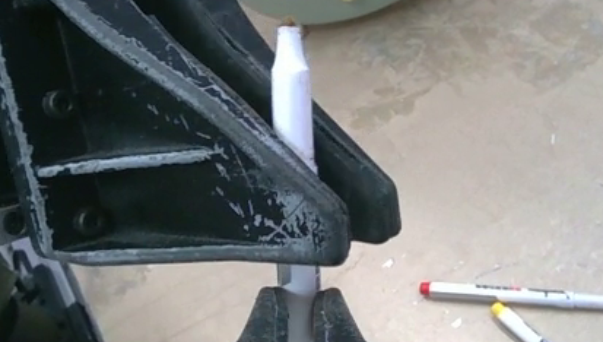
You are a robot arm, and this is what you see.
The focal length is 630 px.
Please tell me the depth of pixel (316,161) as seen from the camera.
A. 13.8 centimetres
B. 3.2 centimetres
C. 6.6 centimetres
A
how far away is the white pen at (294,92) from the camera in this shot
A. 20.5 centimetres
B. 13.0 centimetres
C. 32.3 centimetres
B
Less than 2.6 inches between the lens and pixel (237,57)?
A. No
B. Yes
A
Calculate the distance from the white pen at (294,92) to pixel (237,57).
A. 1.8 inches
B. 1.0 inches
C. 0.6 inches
B
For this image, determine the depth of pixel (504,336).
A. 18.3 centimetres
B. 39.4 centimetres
B
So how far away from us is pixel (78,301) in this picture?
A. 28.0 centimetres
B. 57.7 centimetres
B
